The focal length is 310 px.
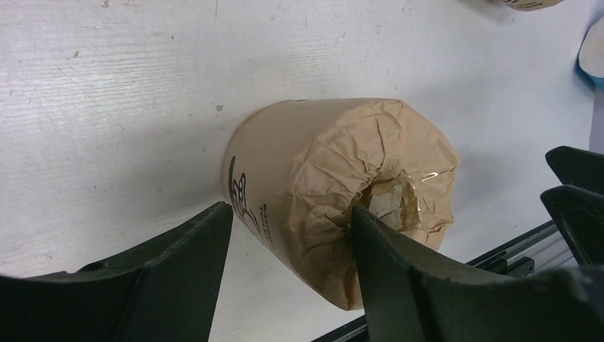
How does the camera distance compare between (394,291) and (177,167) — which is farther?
(177,167)

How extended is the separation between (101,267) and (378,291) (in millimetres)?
76

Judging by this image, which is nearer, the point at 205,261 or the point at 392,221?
the point at 205,261

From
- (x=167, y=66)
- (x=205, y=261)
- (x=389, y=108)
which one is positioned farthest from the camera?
(x=167, y=66)

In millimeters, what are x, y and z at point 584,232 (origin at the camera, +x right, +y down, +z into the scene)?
(139, 28, 149)

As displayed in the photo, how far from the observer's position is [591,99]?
0.46m

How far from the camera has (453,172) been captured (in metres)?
0.16

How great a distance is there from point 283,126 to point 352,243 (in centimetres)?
6.8

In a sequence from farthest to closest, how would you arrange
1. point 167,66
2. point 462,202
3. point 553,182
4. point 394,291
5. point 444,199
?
point 553,182 > point 462,202 > point 167,66 > point 444,199 > point 394,291

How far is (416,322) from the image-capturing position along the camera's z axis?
0.06 metres

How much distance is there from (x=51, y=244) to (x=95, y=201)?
0.113 ft

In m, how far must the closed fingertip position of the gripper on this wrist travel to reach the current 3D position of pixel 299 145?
0.04

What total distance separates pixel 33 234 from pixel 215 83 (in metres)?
0.14

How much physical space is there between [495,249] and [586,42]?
0.31 meters

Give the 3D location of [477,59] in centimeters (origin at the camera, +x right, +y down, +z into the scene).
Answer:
(19.3, -12.5, 33.2)

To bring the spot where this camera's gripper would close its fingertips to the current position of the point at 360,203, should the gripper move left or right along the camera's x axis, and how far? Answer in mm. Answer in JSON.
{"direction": "right", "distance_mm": 37}

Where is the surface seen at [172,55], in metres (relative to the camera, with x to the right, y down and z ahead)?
(-0.082, -0.077, 0.198)

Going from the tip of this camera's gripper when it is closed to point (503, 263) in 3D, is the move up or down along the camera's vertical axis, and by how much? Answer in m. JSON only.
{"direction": "down", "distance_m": 0.106}

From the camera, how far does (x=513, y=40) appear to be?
355 millimetres

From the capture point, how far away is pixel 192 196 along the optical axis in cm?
21.8

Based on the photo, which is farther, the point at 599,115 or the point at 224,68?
the point at 599,115

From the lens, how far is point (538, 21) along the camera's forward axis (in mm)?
371

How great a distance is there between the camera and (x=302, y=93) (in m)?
0.24

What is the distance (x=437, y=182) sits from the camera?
0.16 meters

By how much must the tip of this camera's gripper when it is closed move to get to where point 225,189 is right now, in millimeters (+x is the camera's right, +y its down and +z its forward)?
(-49, -6, 72)

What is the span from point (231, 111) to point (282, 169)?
107 mm

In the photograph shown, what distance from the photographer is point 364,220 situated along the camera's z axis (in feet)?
0.39
